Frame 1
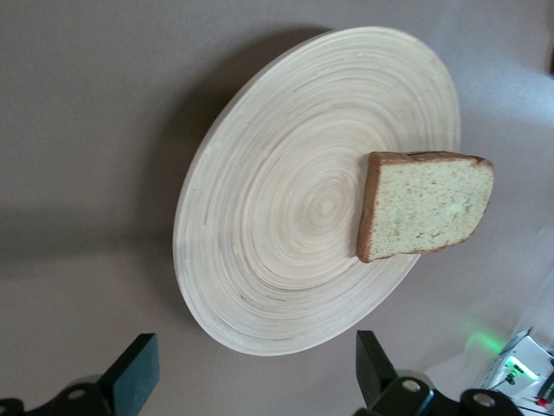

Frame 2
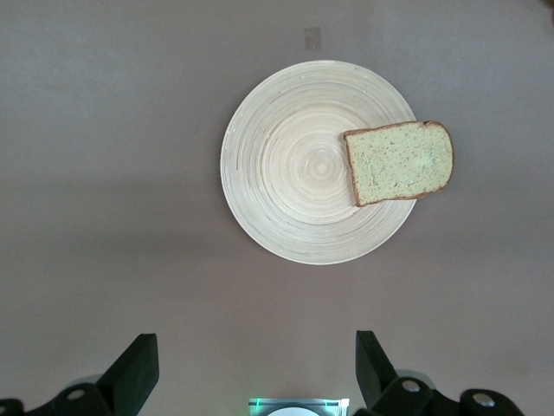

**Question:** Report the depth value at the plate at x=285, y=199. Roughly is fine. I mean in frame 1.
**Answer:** Around 0.29 m.

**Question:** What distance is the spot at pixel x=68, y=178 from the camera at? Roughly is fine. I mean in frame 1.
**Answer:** Around 0.20 m.

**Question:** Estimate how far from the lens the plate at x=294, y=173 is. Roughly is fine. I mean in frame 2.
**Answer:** Around 0.52 m.

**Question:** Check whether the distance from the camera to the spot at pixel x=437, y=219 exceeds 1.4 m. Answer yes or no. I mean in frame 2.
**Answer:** No.

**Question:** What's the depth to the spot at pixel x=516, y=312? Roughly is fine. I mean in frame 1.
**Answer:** Around 0.90 m.

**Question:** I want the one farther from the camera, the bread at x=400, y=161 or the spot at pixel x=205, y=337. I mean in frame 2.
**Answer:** The spot at pixel x=205, y=337.

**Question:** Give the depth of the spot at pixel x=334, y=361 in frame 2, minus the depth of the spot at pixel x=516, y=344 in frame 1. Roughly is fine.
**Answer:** -0.41 m.

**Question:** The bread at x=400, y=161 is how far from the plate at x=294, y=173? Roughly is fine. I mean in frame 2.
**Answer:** Around 0.16 m.

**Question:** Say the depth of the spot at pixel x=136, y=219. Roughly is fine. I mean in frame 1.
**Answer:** Around 0.24 m.

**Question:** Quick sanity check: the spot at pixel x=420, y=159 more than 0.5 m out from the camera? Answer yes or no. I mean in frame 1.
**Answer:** No.

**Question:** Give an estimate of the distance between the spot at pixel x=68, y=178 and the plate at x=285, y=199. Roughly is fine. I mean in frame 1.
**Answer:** Around 0.16 m.

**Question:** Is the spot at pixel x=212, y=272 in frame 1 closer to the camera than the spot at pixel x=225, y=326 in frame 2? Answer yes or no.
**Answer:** Yes.

